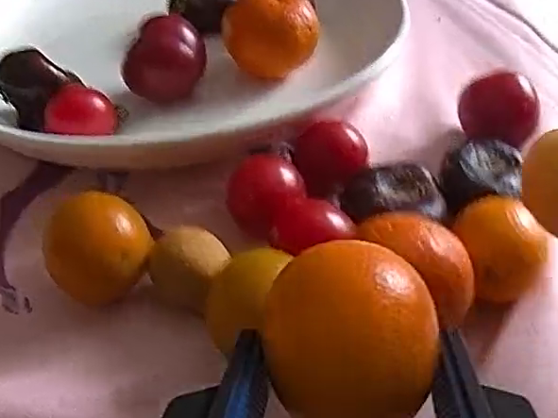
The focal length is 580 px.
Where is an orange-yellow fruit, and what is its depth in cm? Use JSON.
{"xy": [347, 322], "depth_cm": 10.4}
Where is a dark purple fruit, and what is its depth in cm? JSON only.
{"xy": [380, 190], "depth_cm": 21.2}
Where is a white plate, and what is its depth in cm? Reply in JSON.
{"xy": [80, 7], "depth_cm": 33.1}
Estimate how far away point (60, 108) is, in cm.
21.7
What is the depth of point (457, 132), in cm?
27.8
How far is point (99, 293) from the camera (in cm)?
17.5
